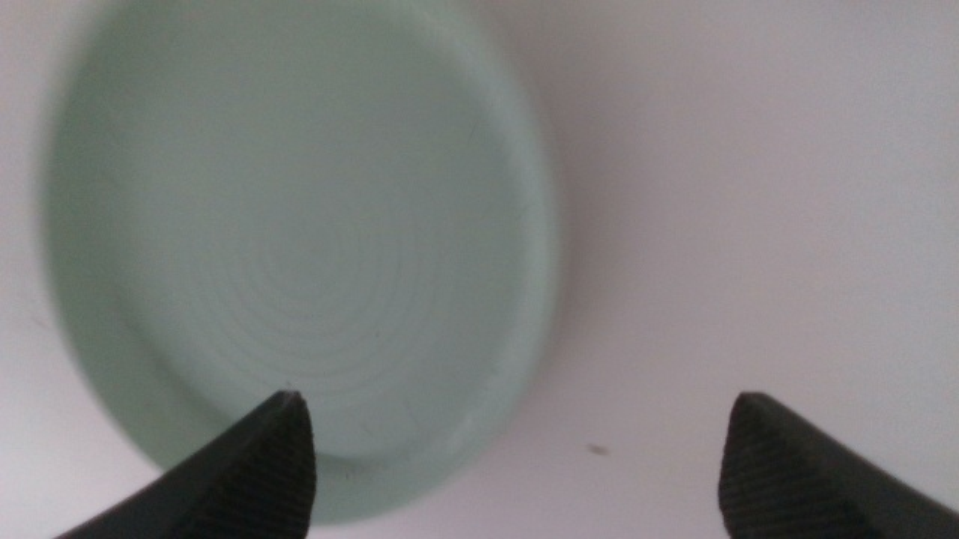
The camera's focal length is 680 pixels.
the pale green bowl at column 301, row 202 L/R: left
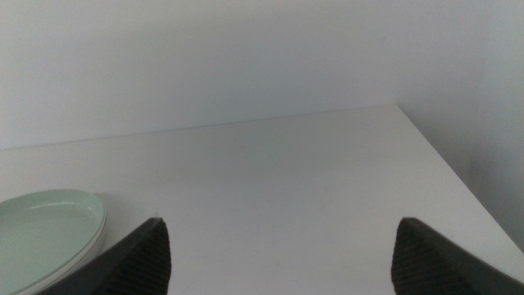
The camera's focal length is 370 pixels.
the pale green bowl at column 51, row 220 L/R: left
